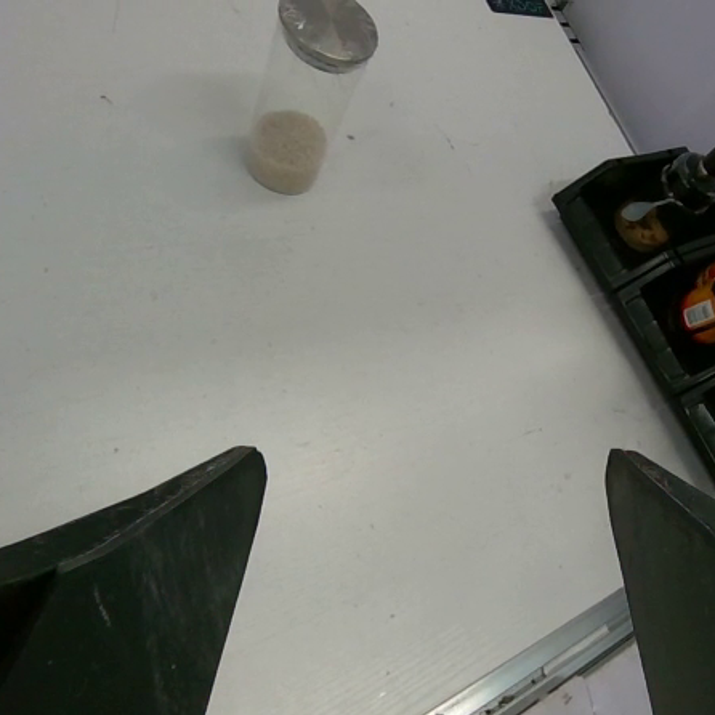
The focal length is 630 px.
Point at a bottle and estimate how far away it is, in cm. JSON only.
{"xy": [693, 180], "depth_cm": 63.3}
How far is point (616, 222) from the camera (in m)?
0.721
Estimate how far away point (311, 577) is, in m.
0.436
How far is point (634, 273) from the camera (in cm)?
62.8
